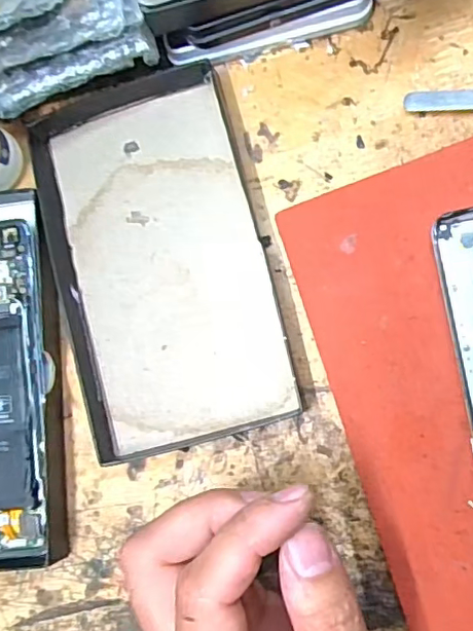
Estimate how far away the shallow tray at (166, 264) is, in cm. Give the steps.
Edges: (120, 84), (207, 440)
Actual size ≈ 17.3 cm
Size in pixels = √((207 − 120)² + (440 − 84)²) = 366 px
Focal length ≈ 580 px
Distance from the camera = focal length × actual size ÷ size in pixels = 580 × 17.3 ÷ 366 = 27.4 cm
